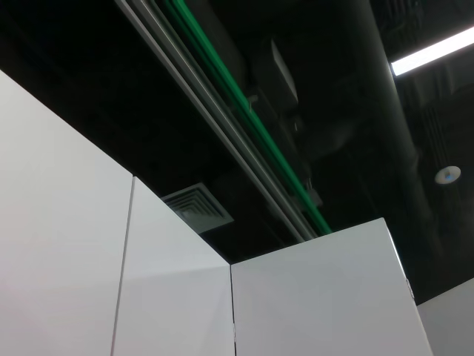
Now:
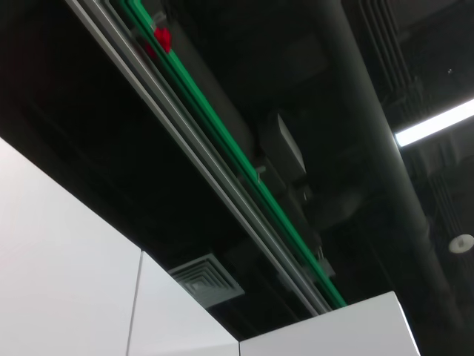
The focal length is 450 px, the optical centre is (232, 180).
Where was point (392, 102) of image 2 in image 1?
[390, 29]
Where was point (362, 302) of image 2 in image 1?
[351, 229]
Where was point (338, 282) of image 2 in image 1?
[325, 211]
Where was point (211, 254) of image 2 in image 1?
[201, 183]
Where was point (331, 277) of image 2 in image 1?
[319, 207]
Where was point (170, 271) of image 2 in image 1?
[163, 198]
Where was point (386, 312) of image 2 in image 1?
[373, 238]
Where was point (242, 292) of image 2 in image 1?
[231, 220]
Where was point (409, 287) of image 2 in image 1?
[394, 216]
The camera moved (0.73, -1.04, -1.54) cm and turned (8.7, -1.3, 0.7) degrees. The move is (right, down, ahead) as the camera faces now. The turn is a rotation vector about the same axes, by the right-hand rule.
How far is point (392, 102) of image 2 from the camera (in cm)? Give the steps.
Same point in image 1: (390, 29)
Lens distortion: small
Corrected for the turn = (390, 29) rotated by (-8.7, 1.3, -0.7) degrees = (394, 99)
Parallax in y = 99 - 102 = -3 px, too small to triangulate
Depth by eye: about 273.0 cm
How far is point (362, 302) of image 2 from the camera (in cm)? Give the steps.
Same point in image 1: (351, 229)
Lens distortion: small
Corrected for the turn = (351, 229) rotated by (-8.7, 1.3, -0.7) degrees = (367, 299)
Parallax in x = 367 - 362 = 5 px, too small to triangulate
Depth by eye: about 105.7 cm
